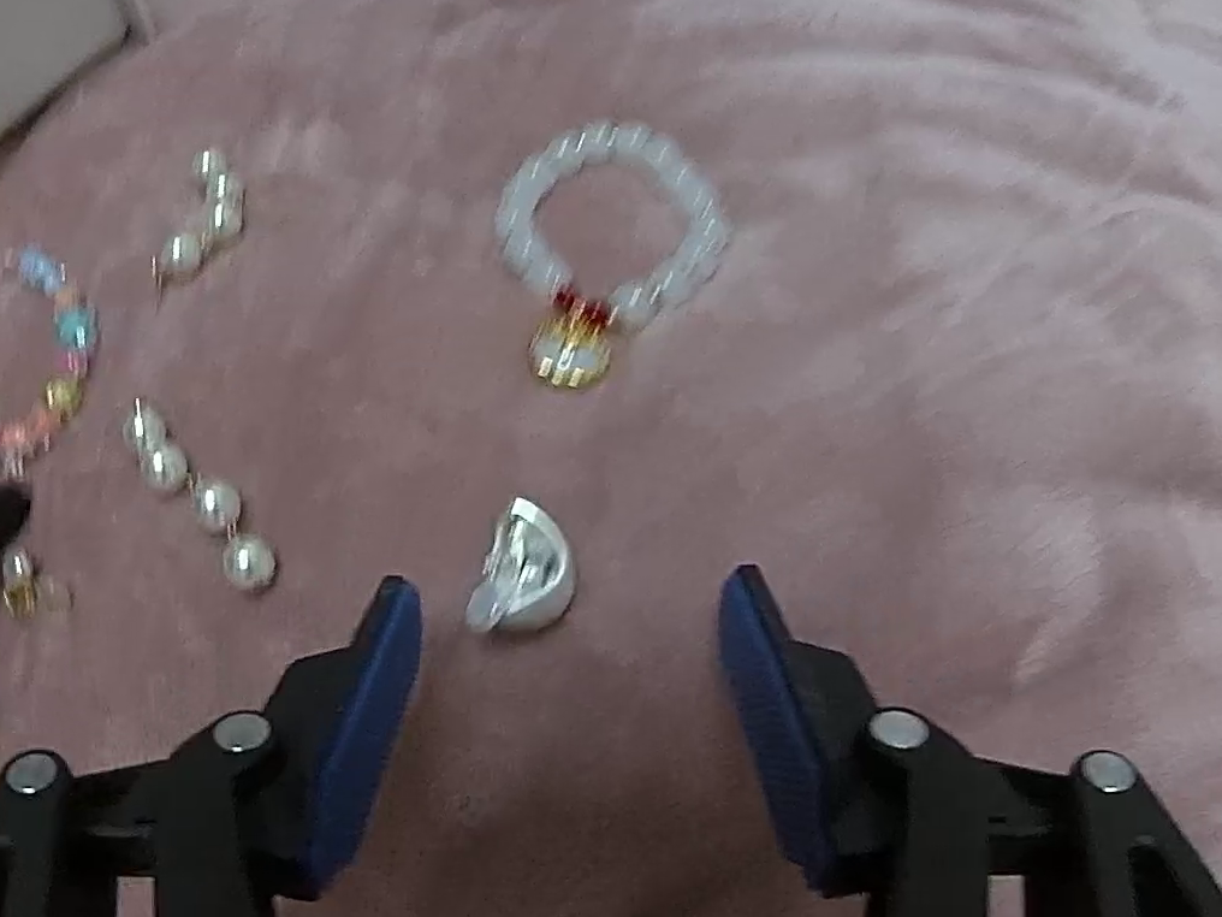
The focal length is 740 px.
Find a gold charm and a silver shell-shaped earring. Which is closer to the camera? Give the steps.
Gold charm: pixel (570, 354), depth ≈ 16.7 cm
Silver shell-shaped earring: pixel (523, 593), depth ≈ 13.9 cm
Compare the depths: 13.9 < 16.7
Closer to the camera: silver shell-shaped earring
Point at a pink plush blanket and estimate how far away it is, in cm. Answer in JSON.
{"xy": [1098, 386], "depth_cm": 14.3}
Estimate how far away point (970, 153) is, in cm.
18.7
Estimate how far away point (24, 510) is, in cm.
15.4
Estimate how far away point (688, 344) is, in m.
0.165
